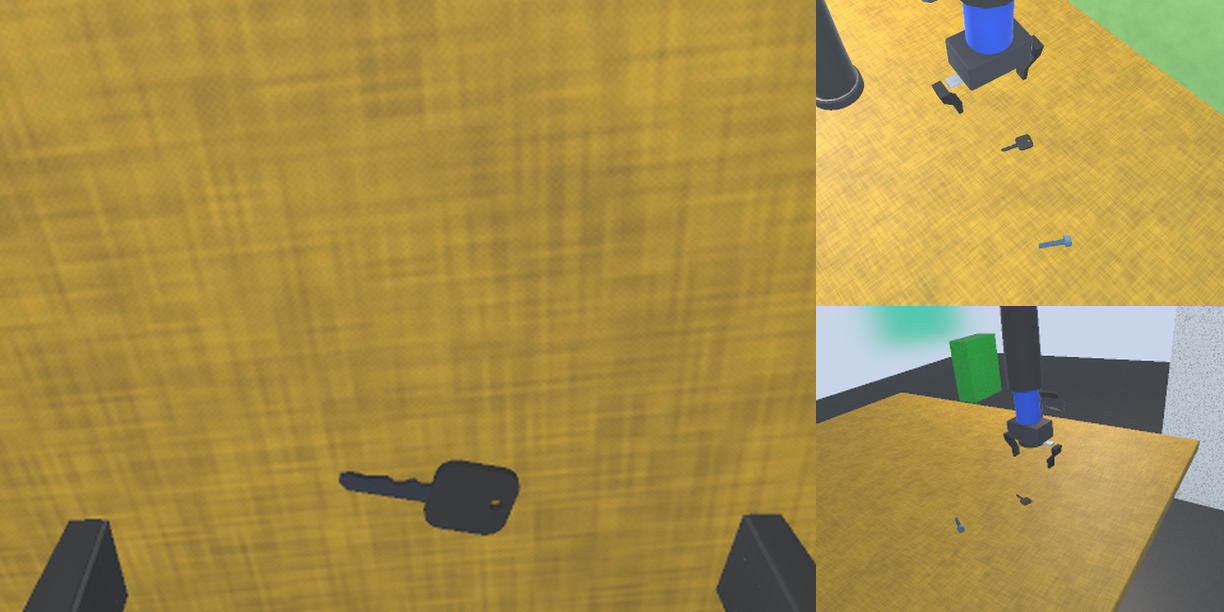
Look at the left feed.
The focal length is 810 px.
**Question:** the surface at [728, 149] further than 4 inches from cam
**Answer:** Yes.

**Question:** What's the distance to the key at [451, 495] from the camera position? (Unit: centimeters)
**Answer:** 22.9 centimeters.

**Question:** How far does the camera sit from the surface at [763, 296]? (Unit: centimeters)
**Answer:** 20.3 centimeters.

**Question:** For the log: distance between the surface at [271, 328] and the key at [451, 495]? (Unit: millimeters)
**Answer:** 73 millimeters.

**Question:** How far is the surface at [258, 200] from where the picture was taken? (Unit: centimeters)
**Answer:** 18.4 centimeters.

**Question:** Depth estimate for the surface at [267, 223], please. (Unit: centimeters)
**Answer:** 18.7 centimeters.

